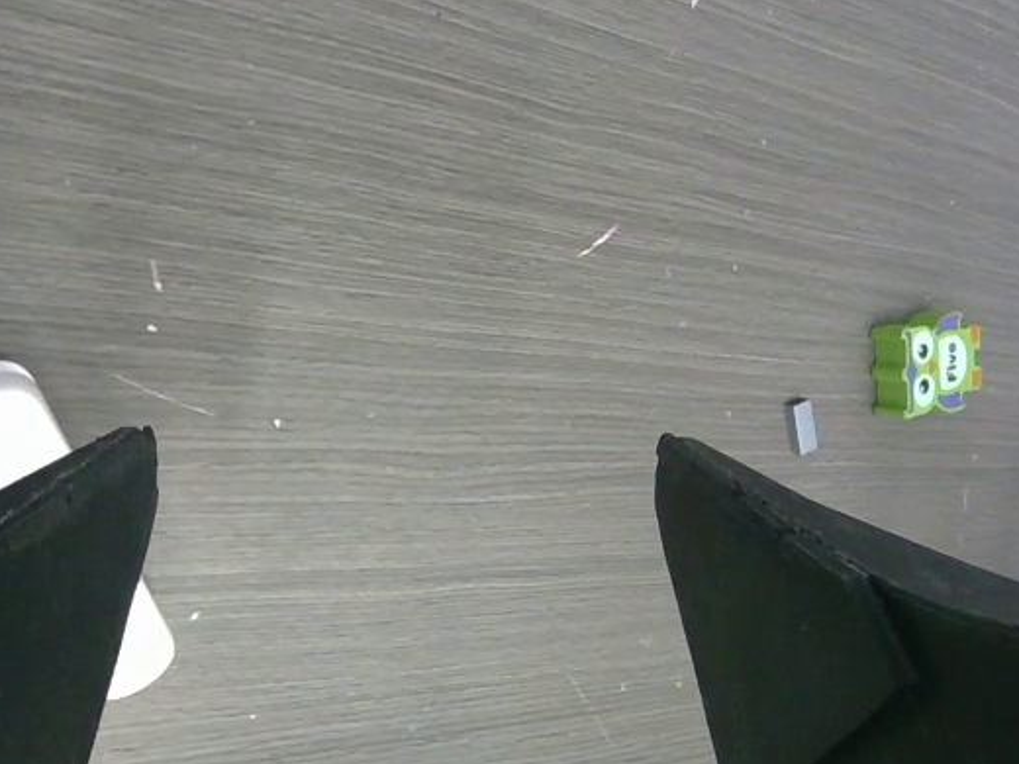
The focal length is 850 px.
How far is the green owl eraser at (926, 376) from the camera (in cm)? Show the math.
True size ≈ 5.4 cm
Opposite edges: (924, 312), (928, 412)
Apparent size = √((928 − 924)² + (412 − 312)²) = 100 px
Distance from the camera = focal length × true size ÷ apparent size = 850 × 5.4 ÷ 100 = 45.9 cm
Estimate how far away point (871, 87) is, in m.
0.443
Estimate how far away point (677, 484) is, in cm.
13.4
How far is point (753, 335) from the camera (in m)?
0.413
